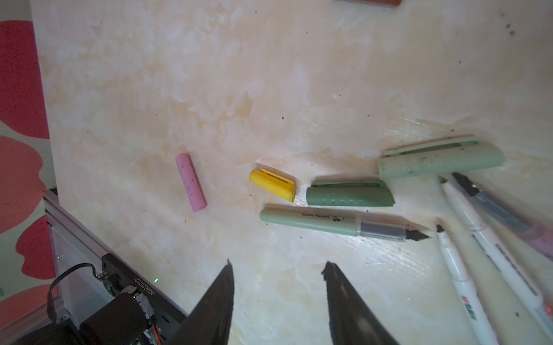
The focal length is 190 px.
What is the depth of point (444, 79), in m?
0.109
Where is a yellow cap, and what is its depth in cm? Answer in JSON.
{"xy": [272, 184], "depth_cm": 15.8}
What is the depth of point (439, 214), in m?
0.123
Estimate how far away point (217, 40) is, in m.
0.163
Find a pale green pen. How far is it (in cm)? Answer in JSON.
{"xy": [329, 223], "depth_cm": 14.8}
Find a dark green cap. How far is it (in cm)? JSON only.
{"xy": [350, 193], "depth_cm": 13.5}
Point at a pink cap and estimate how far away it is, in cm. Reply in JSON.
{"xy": [190, 183], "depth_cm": 19.7}
